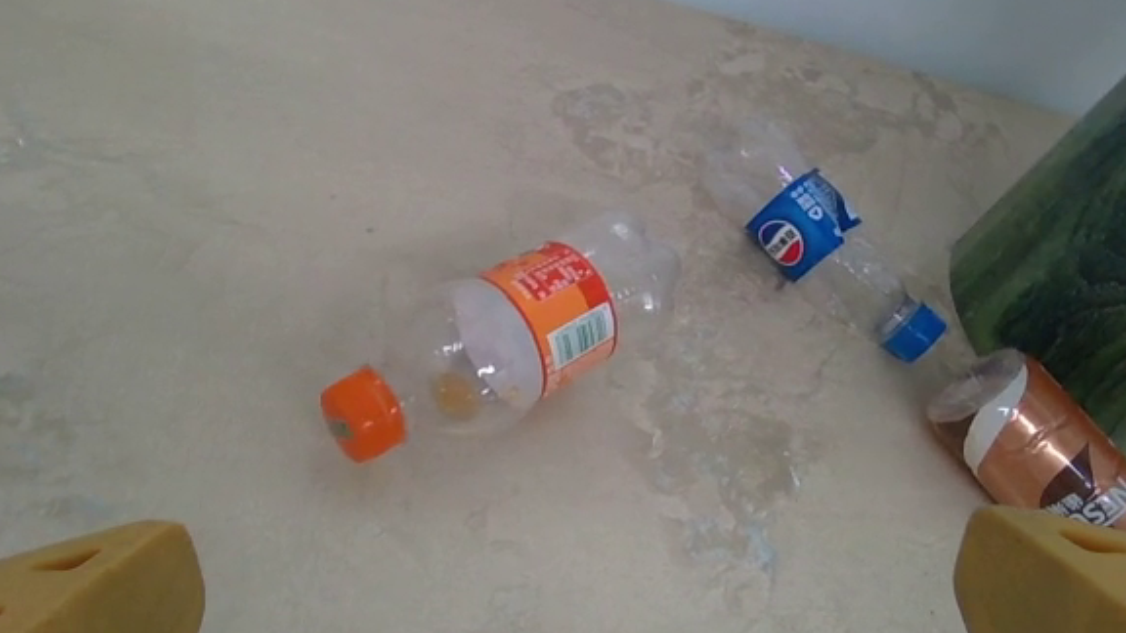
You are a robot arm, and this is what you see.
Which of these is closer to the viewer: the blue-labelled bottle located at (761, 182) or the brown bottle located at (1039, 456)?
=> The brown bottle
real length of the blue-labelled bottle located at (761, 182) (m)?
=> Approx. 0.15 meters
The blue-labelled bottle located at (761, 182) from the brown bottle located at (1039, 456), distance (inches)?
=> Approx. 7 inches
